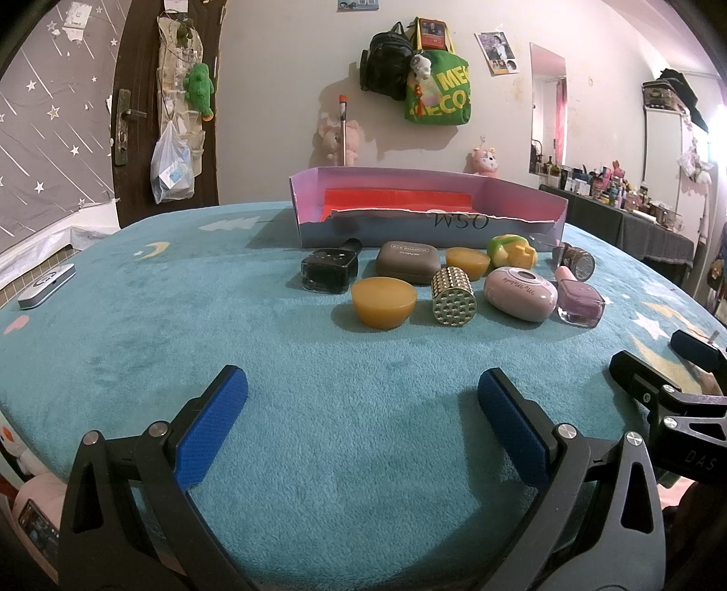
Estimate depth: point (124,337).
[A] 33 millimetres
[B] 17 millimetres
[C] 65 millimetres
[D] 128 millimetres
Answer: [D]
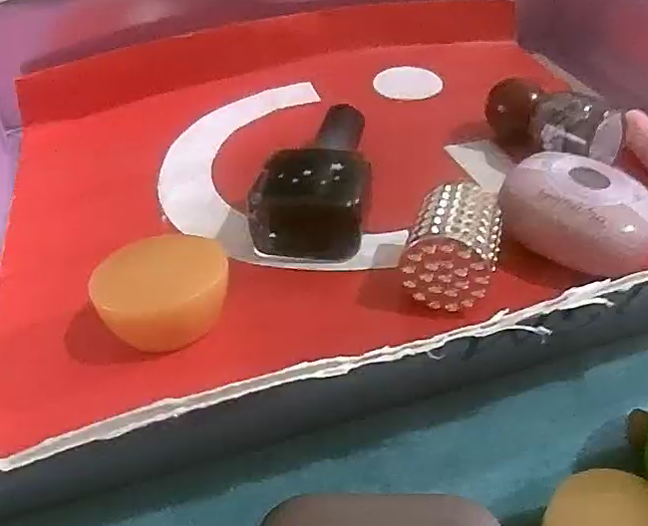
Estimate depth: point (260,433).
[A] 123 millimetres
[B] 66 millimetres
Answer: [A]
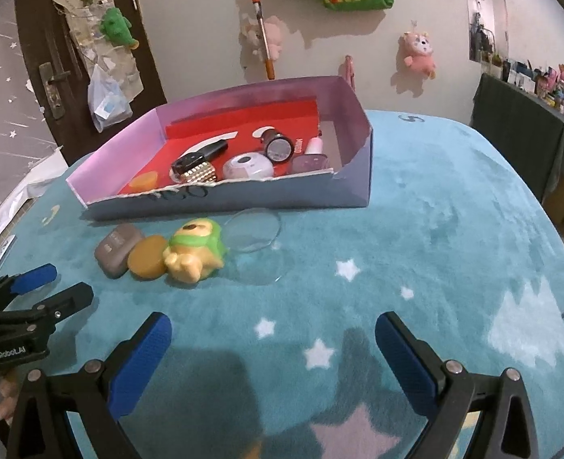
Estimate depth: point (201,125).
[A] 746 millimetres
[B] 516 millimetres
[C] 357 millimetres
Answer: [C]
